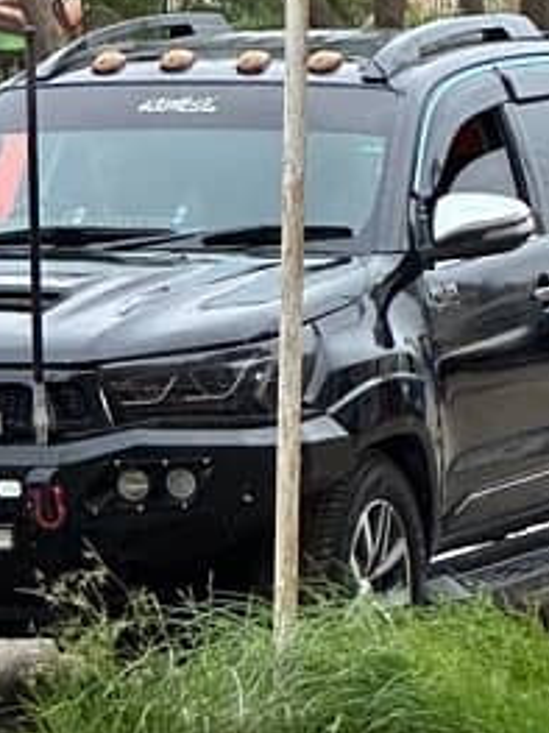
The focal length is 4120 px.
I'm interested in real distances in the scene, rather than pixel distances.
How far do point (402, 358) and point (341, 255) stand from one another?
0.46m

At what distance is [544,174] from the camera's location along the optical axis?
12690 mm

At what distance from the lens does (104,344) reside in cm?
1060

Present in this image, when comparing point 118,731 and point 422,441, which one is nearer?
point 118,731

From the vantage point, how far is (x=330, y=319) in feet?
36.1

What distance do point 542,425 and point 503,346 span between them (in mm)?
355

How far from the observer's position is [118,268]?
445 inches

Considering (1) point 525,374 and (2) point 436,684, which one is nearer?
(2) point 436,684

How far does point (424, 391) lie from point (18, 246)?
4.27 feet

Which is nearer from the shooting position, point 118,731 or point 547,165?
point 118,731

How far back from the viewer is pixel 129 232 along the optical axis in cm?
1176

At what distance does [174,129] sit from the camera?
39.7 feet

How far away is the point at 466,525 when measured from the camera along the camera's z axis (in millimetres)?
11685

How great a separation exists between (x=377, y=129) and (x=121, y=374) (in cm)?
172

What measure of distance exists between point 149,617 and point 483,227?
6.95 feet

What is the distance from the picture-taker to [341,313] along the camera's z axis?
11.1 meters

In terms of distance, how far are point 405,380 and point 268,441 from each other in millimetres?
751

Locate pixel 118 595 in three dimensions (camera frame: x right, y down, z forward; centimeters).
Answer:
(-40, 59, 1062)

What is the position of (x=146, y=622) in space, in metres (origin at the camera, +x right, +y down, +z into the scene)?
(-0.31, 0.62, 9.89)

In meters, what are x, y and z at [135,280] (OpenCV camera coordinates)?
(-0.38, -0.23, 11.12)

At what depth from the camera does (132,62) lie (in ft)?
41.1
